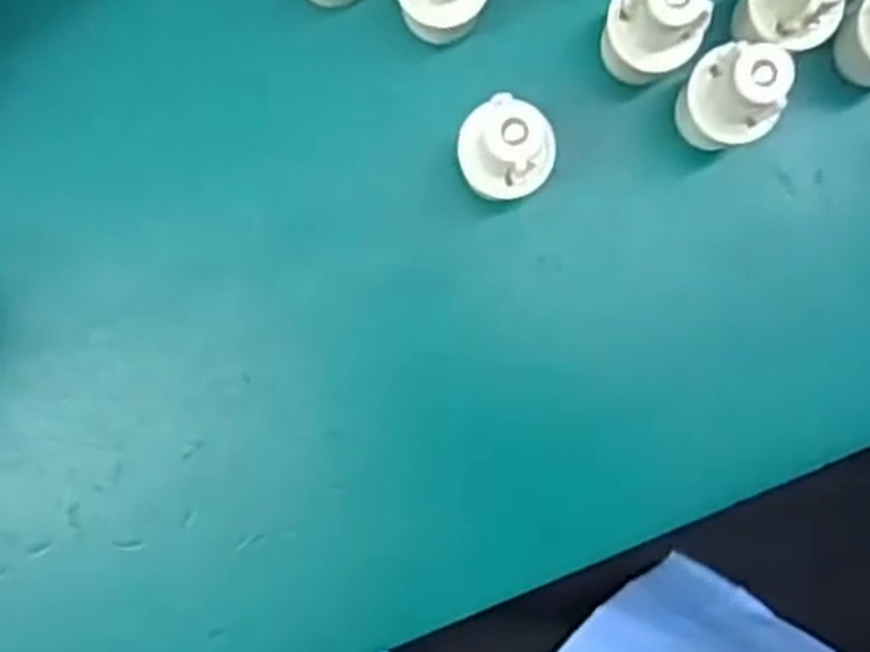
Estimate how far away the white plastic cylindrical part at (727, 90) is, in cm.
25.1
